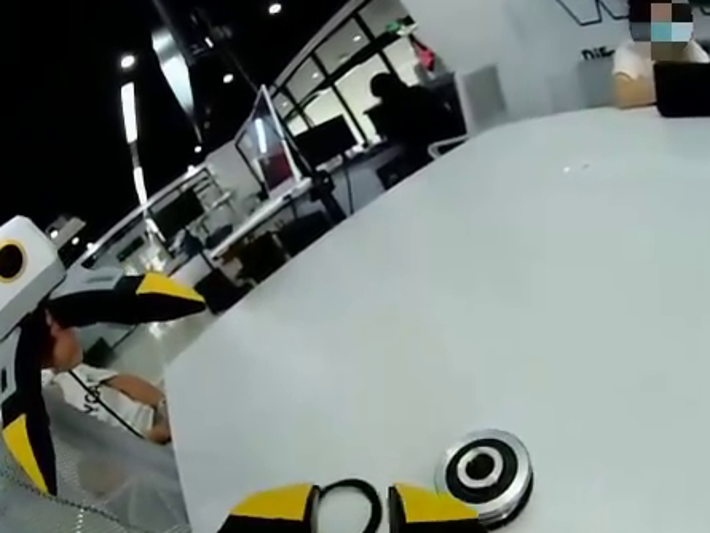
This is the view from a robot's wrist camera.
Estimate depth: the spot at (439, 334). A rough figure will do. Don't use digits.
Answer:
twenty-four centimetres
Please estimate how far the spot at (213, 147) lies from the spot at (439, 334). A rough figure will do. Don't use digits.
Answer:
five hundred nineteen centimetres
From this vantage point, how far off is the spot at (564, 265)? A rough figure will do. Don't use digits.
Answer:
twenty-three centimetres
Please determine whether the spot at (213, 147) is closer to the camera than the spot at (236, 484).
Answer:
no
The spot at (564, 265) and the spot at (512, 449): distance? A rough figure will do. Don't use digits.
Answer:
seventeen centimetres
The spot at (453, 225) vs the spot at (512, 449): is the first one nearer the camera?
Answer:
no
